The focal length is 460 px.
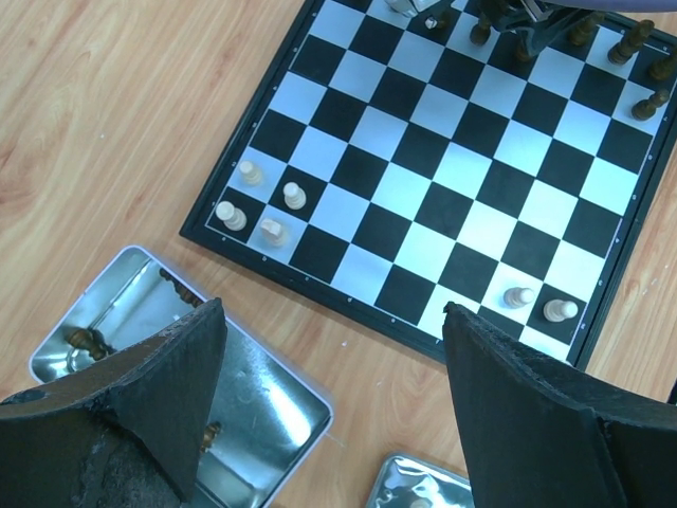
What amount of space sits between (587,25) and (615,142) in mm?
92

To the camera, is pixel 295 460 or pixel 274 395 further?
pixel 274 395

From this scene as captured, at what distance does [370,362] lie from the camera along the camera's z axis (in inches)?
13.91

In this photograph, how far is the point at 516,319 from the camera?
33.5 cm

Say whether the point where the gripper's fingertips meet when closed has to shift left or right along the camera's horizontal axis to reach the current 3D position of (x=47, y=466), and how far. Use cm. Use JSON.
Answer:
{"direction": "left", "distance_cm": 3.5}

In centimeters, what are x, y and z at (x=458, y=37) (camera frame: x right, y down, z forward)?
(9.7, -17.6, 37.1)

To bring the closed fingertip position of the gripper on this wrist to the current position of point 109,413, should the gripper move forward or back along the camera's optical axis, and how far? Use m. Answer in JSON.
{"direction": "back", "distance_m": 0.078}

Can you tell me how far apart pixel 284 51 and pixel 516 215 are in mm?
227

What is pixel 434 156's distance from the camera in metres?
0.356

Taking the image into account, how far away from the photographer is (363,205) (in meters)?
0.351

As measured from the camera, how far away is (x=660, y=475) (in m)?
0.054

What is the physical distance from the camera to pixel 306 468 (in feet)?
1.123

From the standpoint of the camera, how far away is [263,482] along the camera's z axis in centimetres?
34.1

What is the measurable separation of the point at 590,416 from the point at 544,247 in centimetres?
30.3

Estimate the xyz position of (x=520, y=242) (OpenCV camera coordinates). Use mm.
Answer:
(137, -8, 344)

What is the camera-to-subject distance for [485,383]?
107mm

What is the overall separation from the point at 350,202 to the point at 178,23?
22.9 centimetres

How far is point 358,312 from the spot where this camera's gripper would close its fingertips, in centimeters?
19.1

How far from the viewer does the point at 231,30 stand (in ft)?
1.317

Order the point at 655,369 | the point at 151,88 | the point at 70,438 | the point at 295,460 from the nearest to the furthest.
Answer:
1. the point at 70,438
2. the point at 295,460
3. the point at 655,369
4. the point at 151,88

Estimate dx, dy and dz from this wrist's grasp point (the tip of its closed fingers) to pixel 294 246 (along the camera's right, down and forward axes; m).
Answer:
(-0.032, -0.025, 0.199)

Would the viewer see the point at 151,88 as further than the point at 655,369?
Yes

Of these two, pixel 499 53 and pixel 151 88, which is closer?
pixel 499 53

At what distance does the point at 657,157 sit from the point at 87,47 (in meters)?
0.485

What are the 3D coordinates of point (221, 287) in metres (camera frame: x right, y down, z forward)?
(-0.093, 0.027, 0.366)

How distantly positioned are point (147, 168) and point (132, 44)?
4.58 inches

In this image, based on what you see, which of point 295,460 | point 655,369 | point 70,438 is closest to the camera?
point 70,438
